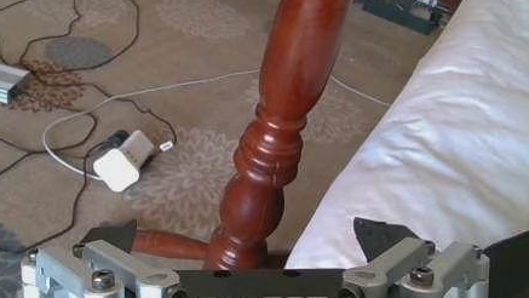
The real width of the white plug at (x=119, y=166) is roughly 10 cm.
The red-brown pole at (x=299, y=63) appears at a camera distance of 64 cm.
Comparing the white plug at (x=119, y=166) with the bed at (x=473, y=124), the nearer to the camera is the bed.
